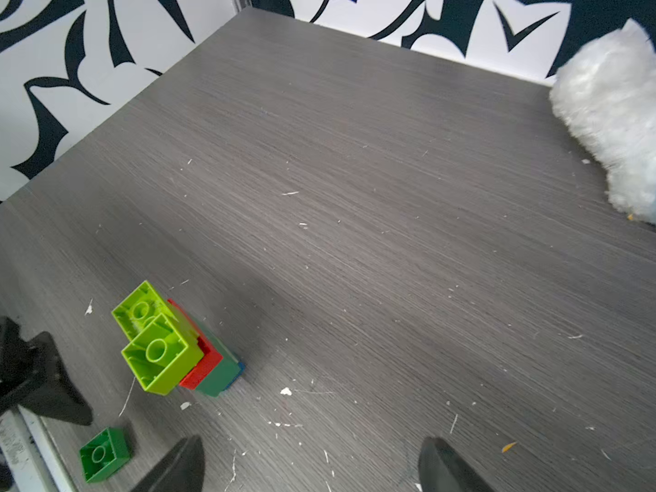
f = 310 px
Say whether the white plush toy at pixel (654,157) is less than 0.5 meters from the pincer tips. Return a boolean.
True
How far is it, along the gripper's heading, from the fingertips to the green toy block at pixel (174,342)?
96 millimeters.
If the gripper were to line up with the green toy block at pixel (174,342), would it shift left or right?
Left.
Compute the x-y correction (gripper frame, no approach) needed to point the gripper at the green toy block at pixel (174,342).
Left: 93 millimeters, down: 35 millimeters.
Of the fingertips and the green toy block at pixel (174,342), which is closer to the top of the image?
The green toy block at pixel (174,342).
